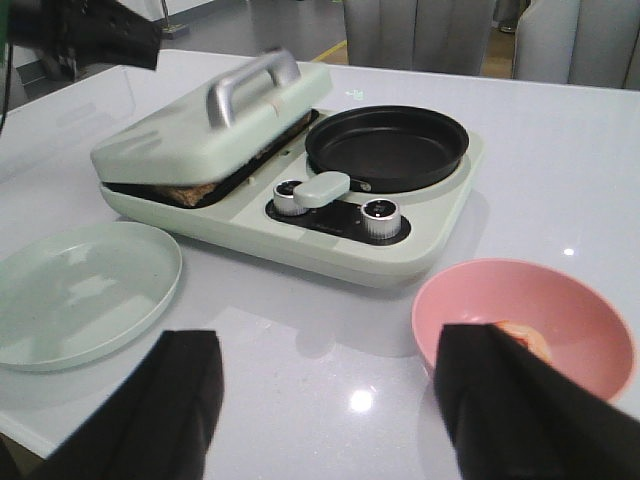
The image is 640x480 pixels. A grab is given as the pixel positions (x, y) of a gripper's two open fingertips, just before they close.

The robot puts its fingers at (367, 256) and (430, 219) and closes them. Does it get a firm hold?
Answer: No

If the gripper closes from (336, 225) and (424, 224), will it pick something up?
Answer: No

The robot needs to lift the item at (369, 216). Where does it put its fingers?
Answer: [[352, 227], [407, 221]]

